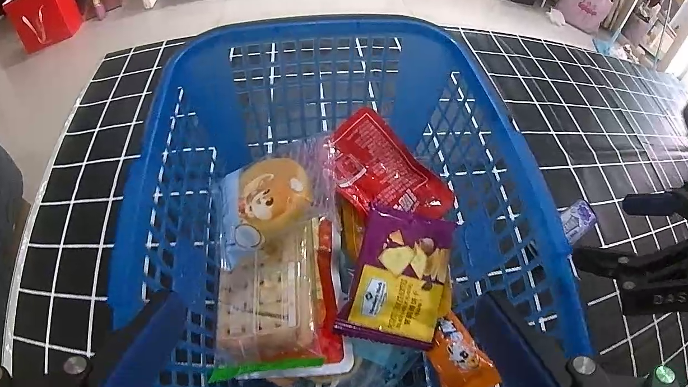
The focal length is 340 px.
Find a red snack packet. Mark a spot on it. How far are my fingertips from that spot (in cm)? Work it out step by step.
Where the fingertips would meet: at (327, 280), depth ≈ 13.1 cm
Red snack packet: at (373, 167), depth ≈ 21.5 cm
Forward = object depth - fingertip depth = 21.5 - 13.1 = 8.4 cm
Right of the fingertips ≈ 2.9 cm
Down from the fingertips ≈ -4.9 cm
Straight-line distance = √(forward² + right² + down²) = √(8.4² + 2.9² + (-4.9)²) = 10.1 cm
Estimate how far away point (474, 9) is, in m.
1.289
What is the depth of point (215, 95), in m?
0.205
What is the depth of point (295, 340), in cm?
15.4
